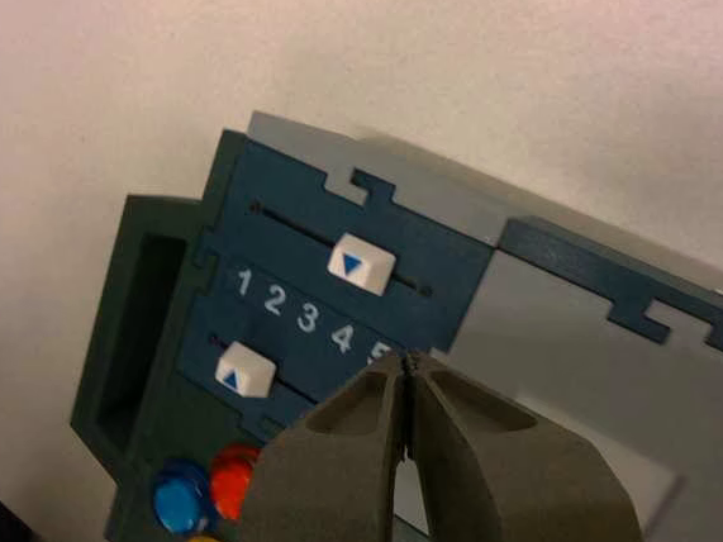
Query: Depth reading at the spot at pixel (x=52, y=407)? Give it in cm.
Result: 39.1 cm
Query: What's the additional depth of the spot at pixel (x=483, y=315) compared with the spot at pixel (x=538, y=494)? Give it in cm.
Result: 9.8 cm
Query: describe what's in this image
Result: A gripper is over a tilted toy-like panel with dark blue, green and grey sections, two white sliders, a row of numbers and some coloured round buttons, all on a pale surface.
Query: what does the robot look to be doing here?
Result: It looks to be working with the panel's controls, possibly about to move a slider, though the gripper isn't clearly holding anything.
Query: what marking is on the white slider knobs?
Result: Each one has a blue triangle on it.
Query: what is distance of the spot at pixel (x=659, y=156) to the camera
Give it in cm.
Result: 21.8 cm
